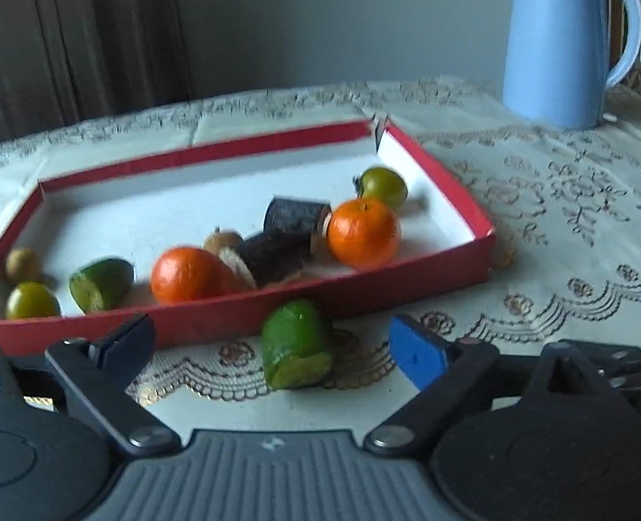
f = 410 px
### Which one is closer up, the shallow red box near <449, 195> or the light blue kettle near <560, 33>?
The shallow red box.

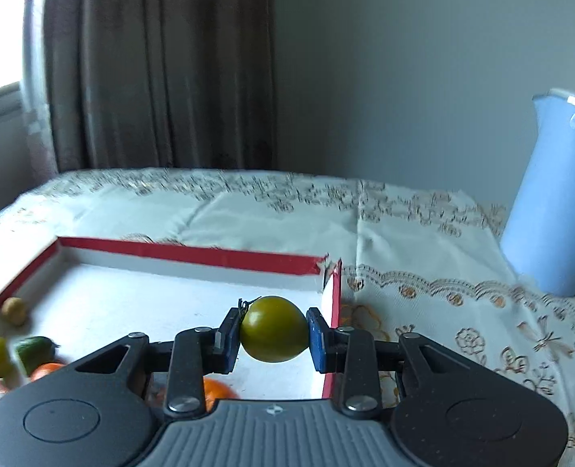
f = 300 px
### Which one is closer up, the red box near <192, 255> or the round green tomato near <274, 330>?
The round green tomato.

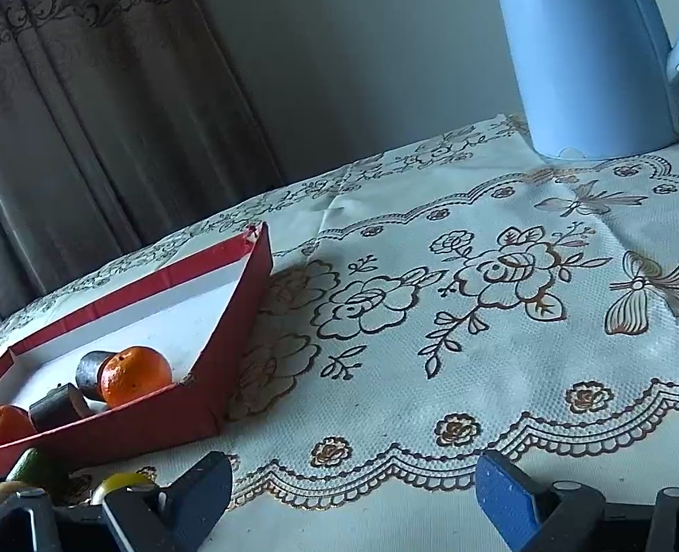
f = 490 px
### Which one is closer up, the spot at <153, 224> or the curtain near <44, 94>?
The curtain near <44, 94>.

